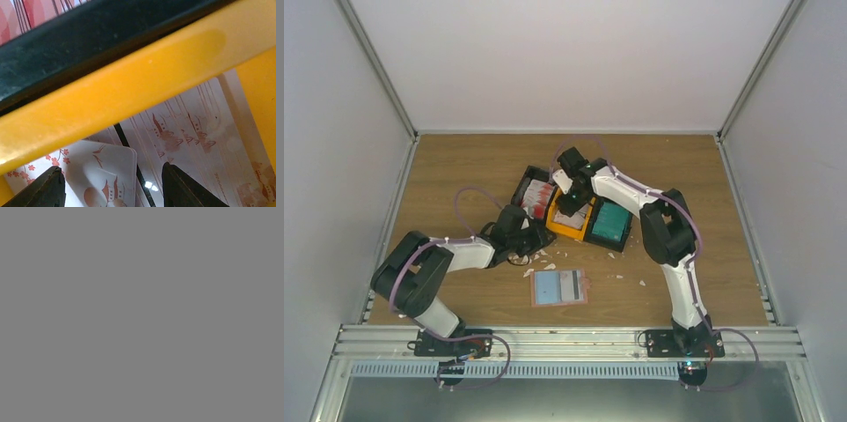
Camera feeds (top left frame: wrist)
With respect to the gripper tips, the lateral displacement of the credit cards located at <185, 131> is 3.5cm to the right.
The axial distance from the jaws to the credit cards located at <185, 131> is 1.3cm.
